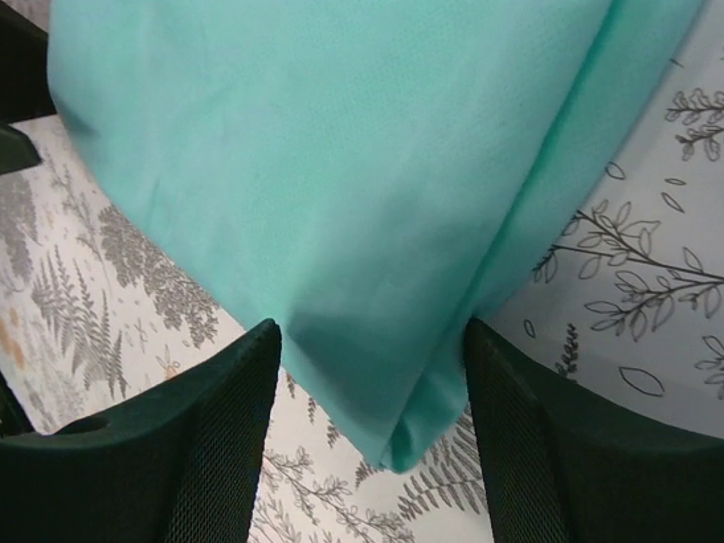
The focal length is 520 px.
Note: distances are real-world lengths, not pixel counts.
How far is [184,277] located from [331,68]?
0.149m

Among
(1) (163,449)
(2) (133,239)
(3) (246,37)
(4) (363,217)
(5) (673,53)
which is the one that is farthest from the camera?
(2) (133,239)

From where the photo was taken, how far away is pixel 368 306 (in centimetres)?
14.3

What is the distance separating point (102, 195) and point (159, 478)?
0.269 metres

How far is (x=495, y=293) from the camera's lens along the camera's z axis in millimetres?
135

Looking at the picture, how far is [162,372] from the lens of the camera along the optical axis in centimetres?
29.2

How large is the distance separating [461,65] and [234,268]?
98 millimetres

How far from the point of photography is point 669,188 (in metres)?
0.111

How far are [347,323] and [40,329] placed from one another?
14.76 inches

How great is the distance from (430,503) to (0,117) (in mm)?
277

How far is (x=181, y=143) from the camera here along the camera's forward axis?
0.186 m

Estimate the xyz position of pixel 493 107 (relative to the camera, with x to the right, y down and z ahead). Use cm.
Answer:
(2.9, -3.6, 11.4)

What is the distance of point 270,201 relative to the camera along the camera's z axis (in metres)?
0.160

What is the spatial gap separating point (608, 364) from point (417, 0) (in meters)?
0.100

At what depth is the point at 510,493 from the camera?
3.89 inches

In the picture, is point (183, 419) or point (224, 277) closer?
point (183, 419)

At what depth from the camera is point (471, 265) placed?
0.129 m

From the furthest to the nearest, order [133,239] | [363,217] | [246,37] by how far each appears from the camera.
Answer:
[133,239] → [246,37] → [363,217]

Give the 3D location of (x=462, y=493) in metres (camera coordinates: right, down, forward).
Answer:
(0.032, 0.071, 0.166)

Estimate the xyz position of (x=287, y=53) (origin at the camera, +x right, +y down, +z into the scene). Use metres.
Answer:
(-0.022, -0.064, 0.151)

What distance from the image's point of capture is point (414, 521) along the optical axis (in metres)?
0.183

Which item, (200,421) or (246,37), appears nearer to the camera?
(200,421)

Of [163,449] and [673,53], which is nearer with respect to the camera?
[163,449]
